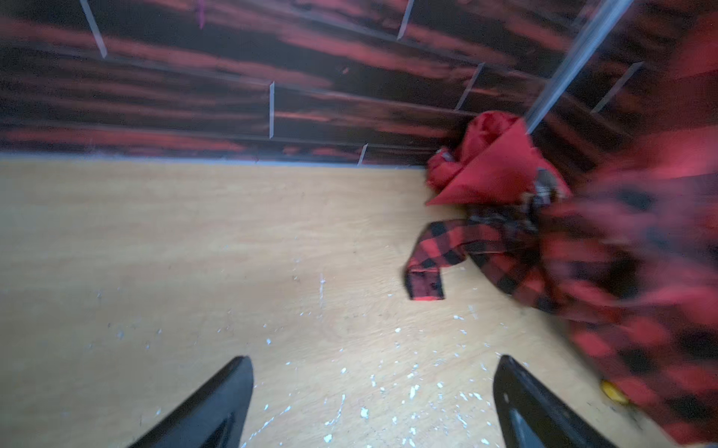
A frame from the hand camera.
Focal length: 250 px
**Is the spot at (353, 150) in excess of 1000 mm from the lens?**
no

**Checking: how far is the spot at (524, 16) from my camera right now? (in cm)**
54.1 cm, roughly.

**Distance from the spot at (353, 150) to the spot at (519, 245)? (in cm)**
That's roughly 42.0 cm.

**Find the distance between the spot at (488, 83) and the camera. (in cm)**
The depth is 63.1 cm.

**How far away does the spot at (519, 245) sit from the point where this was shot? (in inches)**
20.3 in from the camera.

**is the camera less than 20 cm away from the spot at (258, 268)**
no

